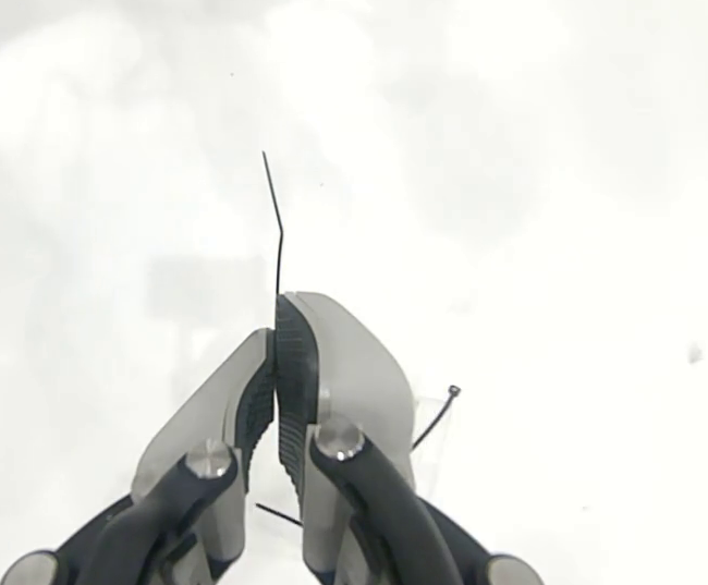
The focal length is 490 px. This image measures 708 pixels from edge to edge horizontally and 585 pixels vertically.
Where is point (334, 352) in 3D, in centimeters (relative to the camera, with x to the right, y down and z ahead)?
(-0.5, 1.3, 10.1)

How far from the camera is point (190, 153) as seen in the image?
26.1 cm

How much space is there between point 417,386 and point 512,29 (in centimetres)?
20.5

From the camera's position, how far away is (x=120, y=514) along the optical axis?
7.0 cm

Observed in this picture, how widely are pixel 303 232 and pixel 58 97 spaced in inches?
6.09

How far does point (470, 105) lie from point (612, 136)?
8.2cm

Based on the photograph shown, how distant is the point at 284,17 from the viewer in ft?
0.900

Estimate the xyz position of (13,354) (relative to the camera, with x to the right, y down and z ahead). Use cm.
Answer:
(-19.0, 3.5, 23.9)

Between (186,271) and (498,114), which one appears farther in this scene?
(498,114)

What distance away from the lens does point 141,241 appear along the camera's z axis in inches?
10.01

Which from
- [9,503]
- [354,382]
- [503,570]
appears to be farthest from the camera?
[9,503]

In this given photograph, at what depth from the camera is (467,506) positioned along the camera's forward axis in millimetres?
279

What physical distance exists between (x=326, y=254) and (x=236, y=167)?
0.069 metres

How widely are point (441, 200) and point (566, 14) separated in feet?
0.409

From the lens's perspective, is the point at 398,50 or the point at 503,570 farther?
the point at 398,50

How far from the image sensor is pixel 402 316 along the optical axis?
278 millimetres

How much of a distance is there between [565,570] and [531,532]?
2.9 centimetres

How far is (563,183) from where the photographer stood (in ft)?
0.976

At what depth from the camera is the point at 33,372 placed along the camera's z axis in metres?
0.241

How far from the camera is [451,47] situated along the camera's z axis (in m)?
0.290

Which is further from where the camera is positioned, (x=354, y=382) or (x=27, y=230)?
(x=27, y=230)

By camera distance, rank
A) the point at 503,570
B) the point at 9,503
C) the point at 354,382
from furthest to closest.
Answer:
the point at 9,503
the point at 354,382
the point at 503,570

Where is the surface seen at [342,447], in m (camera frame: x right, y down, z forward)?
(-0.003, 0.026, 0.080)
